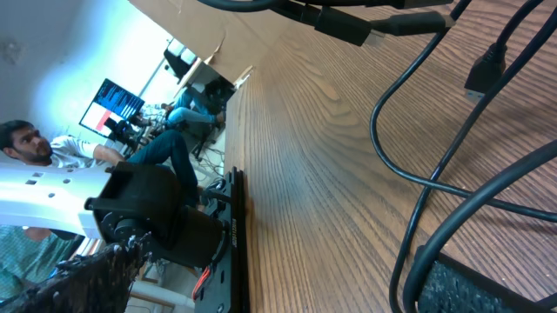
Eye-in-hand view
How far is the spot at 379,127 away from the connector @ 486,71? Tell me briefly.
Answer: Measured in 3D, the distance from the spot at 379,127 to the connector @ 486,71 is 119 mm.
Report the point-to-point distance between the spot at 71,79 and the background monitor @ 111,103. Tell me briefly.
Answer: Going straight from the spot at 71,79 to the background monitor @ 111,103 covers 920 mm.
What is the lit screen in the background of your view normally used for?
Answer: Displaying computer output
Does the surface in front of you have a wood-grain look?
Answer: Yes, the surface has a brown wood-grain look.
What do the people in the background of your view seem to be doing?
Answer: They seem to be sitting around in a workspace with computer equipment.
